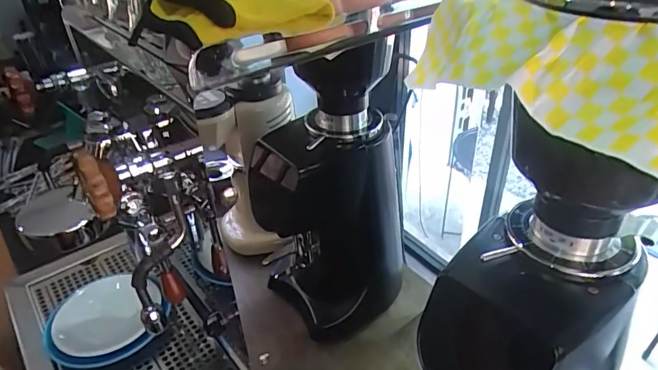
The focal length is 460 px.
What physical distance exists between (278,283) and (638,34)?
28.58 inches

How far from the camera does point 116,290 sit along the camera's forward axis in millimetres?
639

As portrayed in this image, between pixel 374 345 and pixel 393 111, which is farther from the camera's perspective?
pixel 374 345

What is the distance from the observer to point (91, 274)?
745 mm

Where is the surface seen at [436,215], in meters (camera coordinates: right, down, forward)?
(0.508, 0.143, 2.157)

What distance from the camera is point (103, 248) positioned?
774 mm

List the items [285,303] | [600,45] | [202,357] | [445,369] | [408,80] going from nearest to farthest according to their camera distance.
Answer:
[600,45], [445,369], [202,357], [408,80], [285,303]

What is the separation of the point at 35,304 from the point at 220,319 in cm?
38.0

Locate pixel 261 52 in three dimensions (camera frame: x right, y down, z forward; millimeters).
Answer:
(-55, -108, 370)

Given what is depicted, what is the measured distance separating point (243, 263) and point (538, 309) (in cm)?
66.5

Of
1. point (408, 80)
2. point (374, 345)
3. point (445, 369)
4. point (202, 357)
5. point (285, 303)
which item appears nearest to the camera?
point (445, 369)

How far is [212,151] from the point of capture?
2.506 feet

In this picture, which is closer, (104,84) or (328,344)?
(104,84)

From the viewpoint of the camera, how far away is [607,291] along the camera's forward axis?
0.41 metres

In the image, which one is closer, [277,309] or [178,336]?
[178,336]

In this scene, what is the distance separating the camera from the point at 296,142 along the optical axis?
659mm

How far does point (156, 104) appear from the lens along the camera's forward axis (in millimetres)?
552

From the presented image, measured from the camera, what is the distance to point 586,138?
0.27 metres

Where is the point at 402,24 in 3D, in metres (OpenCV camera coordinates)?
(0.078, -0.171, 0.486)

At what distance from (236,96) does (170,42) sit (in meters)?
0.37

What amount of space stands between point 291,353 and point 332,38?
0.54 metres

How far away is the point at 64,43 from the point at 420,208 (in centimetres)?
158.8

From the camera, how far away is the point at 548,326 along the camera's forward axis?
40.9 centimetres
